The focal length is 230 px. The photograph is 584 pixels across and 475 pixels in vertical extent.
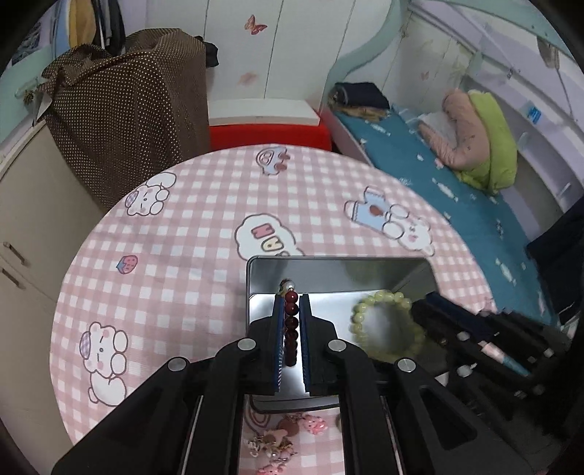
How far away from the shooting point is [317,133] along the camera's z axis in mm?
1146

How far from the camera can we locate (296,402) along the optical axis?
99 millimetres

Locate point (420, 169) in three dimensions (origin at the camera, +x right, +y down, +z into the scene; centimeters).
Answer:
(62.7, -37.3, 94.6)

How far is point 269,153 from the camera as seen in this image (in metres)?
0.314

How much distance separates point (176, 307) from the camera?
17.6cm

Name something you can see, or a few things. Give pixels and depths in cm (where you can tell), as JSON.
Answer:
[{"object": "brown dotted bag", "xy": [128, 110], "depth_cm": 42.7}, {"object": "red box", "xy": [270, 135], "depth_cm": 109.8}, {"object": "silver metal tray", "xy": [263, 270], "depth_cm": 15.5}, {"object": "dark red bead bracelet", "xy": [291, 325]}, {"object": "pale green bead bracelet", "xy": [387, 325]}, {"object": "blue sheet", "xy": [456, 190], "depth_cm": 93.4}]

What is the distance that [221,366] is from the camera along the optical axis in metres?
0.062

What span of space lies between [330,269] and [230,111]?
1.202m

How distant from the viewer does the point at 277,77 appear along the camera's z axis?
3.608ft

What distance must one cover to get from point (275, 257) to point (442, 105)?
1676mm

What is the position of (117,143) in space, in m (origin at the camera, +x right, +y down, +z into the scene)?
(-0.562, -0.323, 0.504)

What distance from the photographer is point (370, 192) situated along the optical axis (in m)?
0.303

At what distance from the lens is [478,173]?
93.8 cm

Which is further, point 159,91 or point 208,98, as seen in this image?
point 208,98

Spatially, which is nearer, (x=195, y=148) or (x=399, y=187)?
(x=399, y=187)

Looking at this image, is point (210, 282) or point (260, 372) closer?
point (260, 372)

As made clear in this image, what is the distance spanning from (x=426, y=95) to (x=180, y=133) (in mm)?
1753

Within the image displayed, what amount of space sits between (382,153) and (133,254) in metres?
1.045
